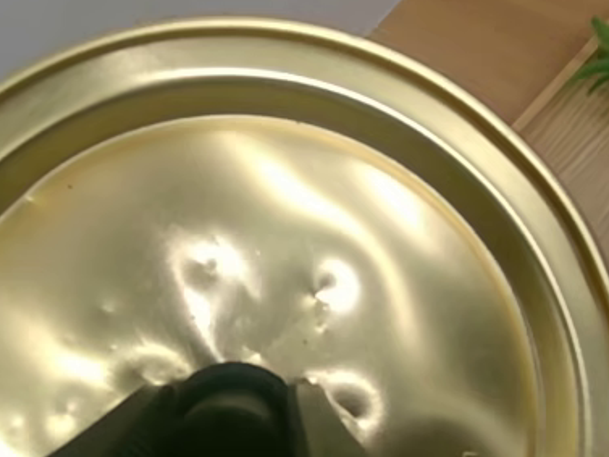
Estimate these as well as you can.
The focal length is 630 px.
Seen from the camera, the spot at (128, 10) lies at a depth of 328mm.
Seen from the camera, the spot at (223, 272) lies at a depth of 135mm.
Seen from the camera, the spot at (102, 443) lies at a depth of 88mm.
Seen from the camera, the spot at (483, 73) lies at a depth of 438mm.
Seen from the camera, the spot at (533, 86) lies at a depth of 408mm.
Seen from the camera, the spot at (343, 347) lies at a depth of 134mm.
